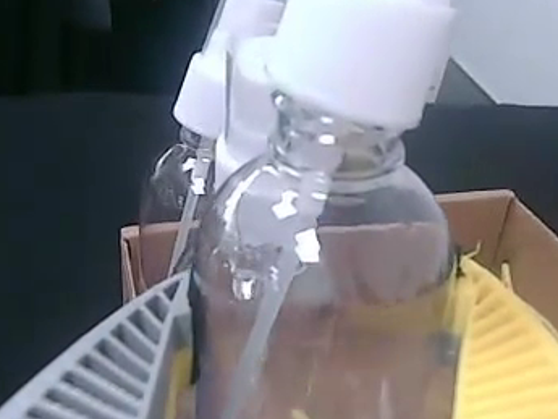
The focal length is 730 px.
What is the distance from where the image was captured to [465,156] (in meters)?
0.447

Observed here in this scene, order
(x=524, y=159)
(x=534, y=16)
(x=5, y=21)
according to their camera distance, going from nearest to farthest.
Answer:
1. (x=524, y=159)
2. (x=5, y=21)
3. (x=534, y=16)

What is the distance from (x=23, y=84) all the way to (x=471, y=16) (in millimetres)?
861

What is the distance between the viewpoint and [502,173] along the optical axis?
0.437 meters

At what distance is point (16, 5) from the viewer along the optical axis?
0.712 metres

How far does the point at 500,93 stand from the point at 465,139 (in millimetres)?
827

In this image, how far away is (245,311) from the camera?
11.4cm

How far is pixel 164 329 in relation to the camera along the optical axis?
0.113 meters

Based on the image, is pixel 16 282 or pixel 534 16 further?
pixel 534 16

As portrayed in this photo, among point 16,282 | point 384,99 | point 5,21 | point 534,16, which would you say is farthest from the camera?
point 534,16

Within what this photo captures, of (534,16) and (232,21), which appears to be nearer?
(232,21)

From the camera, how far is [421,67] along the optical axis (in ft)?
0.329

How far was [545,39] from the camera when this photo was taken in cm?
111.1

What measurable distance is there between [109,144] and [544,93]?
88.5 cm

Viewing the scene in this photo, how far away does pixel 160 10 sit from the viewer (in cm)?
169.7

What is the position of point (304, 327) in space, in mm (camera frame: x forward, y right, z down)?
(112, 4, 18)

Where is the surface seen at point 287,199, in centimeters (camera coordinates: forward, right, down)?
(11.1, 0.1, -0.1)

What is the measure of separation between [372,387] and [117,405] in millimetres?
40

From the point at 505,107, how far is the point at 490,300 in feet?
1.379

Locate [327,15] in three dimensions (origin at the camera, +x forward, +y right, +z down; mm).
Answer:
(98, 7, -26)

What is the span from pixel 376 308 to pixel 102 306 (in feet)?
0.703

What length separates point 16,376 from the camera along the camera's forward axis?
0.898ft

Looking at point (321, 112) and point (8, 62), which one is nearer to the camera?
point (321, 112)
